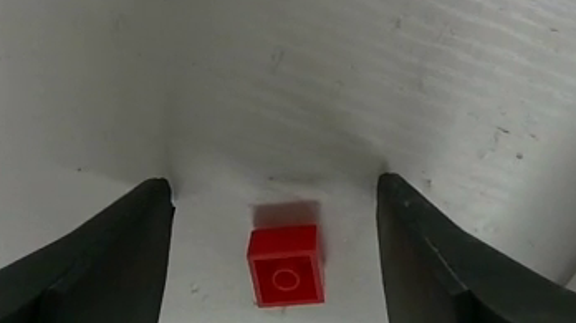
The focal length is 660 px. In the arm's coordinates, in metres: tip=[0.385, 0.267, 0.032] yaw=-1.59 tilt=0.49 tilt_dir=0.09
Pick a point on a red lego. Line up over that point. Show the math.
Red lego: pixel (283, 254)
Where the gripper would land: (274, 184)
Gap right in the picture ≈ 0.003 m
Gap up in the picture ≈ -0.014 m
Picture right, in the arm's axes = (cos(yaw), sin(yaw)) = (cos(-1.59), sin(-1.59)) = (-0.019, -1.000)
Picture up, in the arm's axes = (-sin(yaw), cos(yaw)) = (1.000, -0.019)
Move = gap right · picture right + gap up · picture up = 0.003 · (-0.019, -1.000) + (-0.014) · (1.000, -0.019) = (-0.014, -0.003) m
New position = tip + move = (0.385, 0.267) + (-0.014, -0.003) = (0.371, 0.264) m
Length of the move = √((-0.014)² + (-0.003)²) = 0.014 m
Lined up before moving (within 0.02 m)? 0.014 < 0.02, so yes
